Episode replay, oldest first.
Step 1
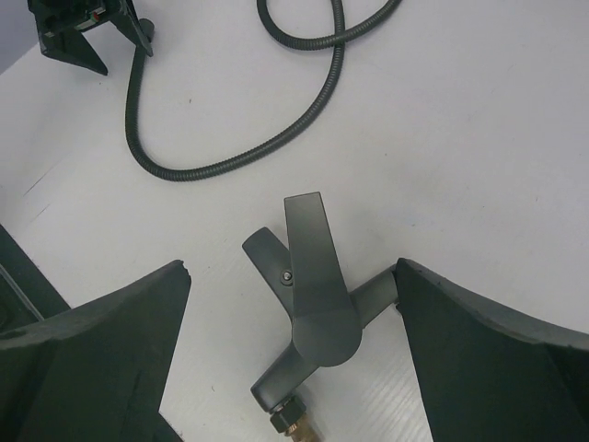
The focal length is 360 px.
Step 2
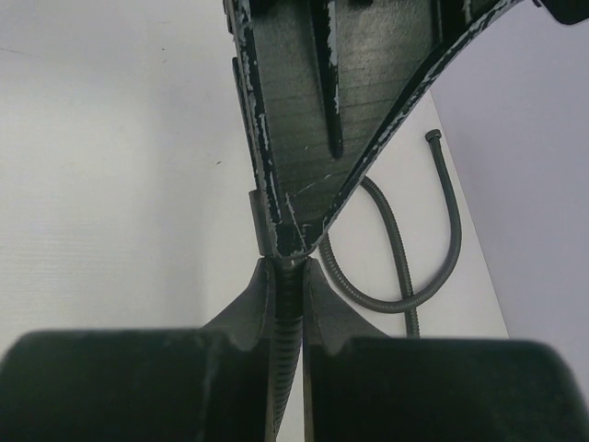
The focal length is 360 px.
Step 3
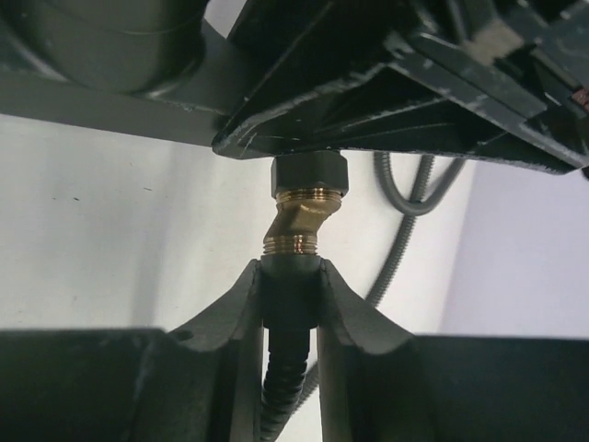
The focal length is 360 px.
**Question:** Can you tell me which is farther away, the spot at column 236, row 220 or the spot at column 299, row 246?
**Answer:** spot at column 236, row 220

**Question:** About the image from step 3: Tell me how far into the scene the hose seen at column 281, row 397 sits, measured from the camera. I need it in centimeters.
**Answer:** 12.9

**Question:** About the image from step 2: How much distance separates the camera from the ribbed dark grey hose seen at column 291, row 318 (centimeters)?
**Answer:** 13.2

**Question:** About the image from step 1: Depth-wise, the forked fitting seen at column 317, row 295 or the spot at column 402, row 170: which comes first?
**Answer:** forked fitting seen at column 317, row 295

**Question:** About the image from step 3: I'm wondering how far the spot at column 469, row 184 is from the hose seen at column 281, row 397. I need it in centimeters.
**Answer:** 54.0

